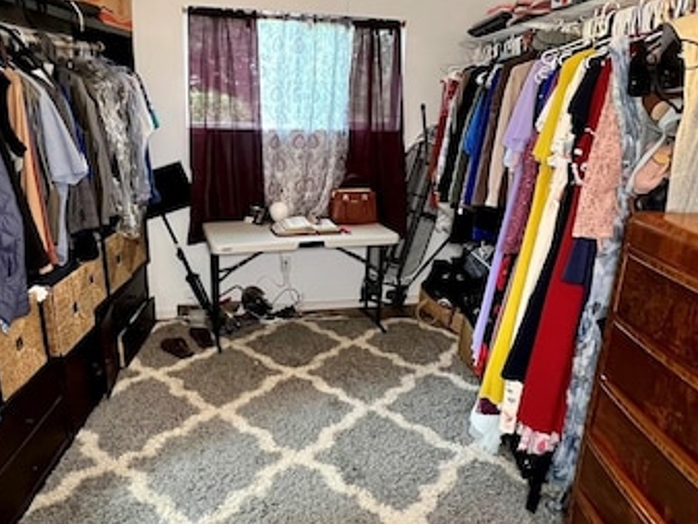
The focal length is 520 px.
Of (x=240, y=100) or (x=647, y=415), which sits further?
(x=240, y=100)

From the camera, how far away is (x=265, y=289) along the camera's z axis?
3.62m

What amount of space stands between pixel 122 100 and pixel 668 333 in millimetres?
2382

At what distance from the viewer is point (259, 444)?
2269 millimetres

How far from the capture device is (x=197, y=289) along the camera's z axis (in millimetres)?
3170

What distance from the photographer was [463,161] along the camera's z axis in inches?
108

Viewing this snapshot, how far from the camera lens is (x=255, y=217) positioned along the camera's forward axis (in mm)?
3313

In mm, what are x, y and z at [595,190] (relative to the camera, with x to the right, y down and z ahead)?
(709, -209, 1571)

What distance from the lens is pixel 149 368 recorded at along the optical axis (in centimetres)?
283

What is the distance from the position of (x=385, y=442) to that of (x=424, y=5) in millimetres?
2656

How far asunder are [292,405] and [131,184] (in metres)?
1.33

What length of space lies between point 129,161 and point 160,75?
93 centimetres

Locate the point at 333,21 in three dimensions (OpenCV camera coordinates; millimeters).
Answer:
(-109, -1482, 3190)

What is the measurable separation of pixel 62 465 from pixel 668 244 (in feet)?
7.28

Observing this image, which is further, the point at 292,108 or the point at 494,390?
the point at 292,108

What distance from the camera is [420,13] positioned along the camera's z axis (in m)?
3.36

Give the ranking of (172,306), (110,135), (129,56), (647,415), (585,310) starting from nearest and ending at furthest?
(647,415) < (585,310) < (110,135) < (129,56) < (172,306)

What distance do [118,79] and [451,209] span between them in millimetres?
1886

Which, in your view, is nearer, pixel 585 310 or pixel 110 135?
pixel 585 310

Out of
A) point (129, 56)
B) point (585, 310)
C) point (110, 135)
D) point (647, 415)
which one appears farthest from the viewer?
point (129, 56)

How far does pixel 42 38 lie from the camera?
6.62 ft

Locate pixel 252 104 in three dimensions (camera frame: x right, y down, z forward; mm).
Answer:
(-611, -986, 3212)

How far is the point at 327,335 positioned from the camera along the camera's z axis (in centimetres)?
336
